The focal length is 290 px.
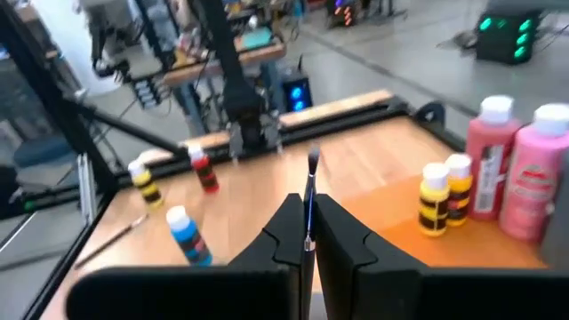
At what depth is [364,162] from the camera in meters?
0.565

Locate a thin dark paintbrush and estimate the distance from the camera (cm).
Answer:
(308, 206), 9.7 cm

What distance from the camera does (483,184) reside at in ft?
1.187

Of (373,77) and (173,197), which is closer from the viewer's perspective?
(173,197)

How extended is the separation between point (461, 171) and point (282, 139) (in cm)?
41.5

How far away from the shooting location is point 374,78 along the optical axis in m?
3.414

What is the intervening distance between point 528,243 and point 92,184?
2.510 feet

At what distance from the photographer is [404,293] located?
4.1 cm

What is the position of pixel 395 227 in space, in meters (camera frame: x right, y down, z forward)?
(0.161, 0.100, 0.414)

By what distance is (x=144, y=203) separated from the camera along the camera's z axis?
2.013 feet

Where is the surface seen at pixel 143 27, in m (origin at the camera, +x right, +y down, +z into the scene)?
(-0.915, -0.858, 1.880)

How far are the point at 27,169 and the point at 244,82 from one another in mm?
2335

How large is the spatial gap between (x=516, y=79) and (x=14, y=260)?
4206mm

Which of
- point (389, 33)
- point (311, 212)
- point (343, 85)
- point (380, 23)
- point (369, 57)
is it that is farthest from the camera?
point (380, 23)

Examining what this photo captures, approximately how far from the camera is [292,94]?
2.362 metres

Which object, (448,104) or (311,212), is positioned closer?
(311,212)

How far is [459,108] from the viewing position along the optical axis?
242.2cm

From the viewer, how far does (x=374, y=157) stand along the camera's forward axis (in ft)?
1.877
